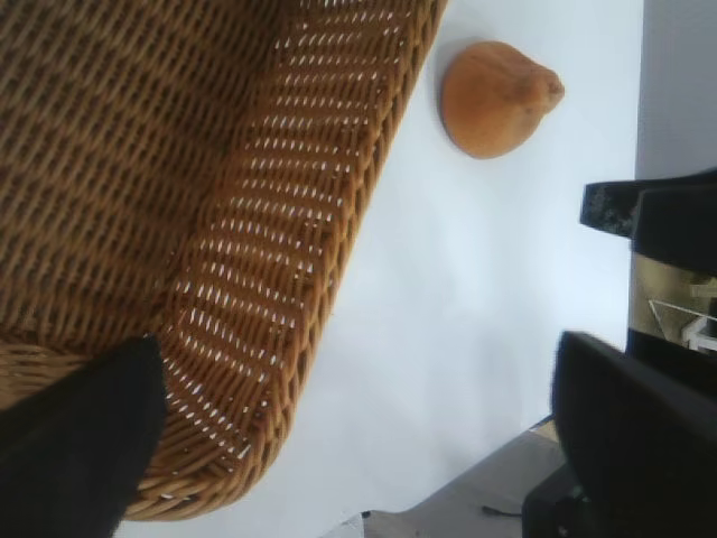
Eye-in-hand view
What depth would a depth sensor at the camera report for point <270, 37>? Give it in metres. A rough figure will do. Number only.
=> 0.30
the depth at point <50, 226>? Give it in metres. A rough figure will do. Number only.
=> 0.24
Of point <8, 436> and point <322, 370>, which is a longer way from the camera?
=> point <322, 370>
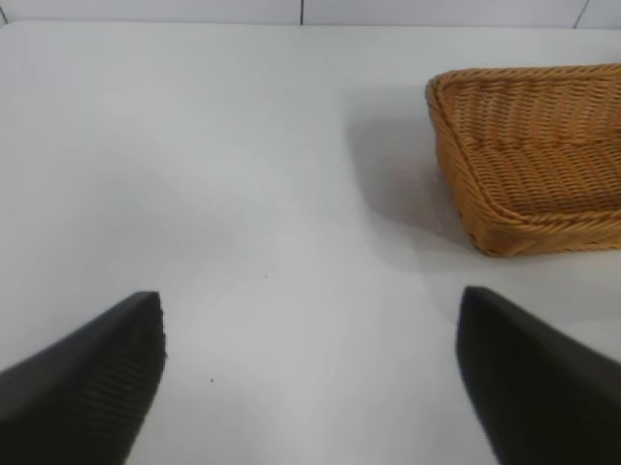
What depth would a depth sensor at the camera report for point <206, 128>? Give it in metres. A rough figure will do. Number only.
=> 0.54
the depth at point <179, 187>? Give it in metres. A rough figure will do. Number only.
=> 0.49
Of point <447, 298> and point <587, 190>, which is a longer way from the camera?
=> point <587, 190>
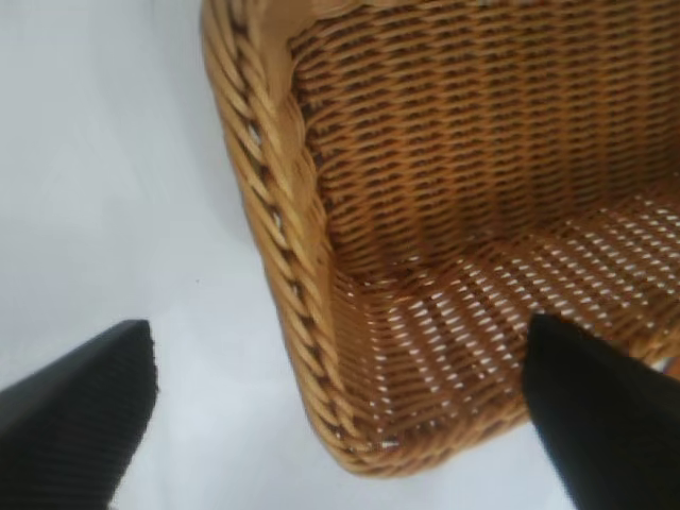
What depth would a depth sensor at the camera report for point <494, 293>? Give it in metres. A rough figure will do. Number only.
=> 0.26
the depth at point <123, 446>? Give it in metres. A rough figure will do. Number only.
=> 0.11
Of point <211, 372> and point <609, 353>, which is a longer way from the camera?
=> point <211, 372>
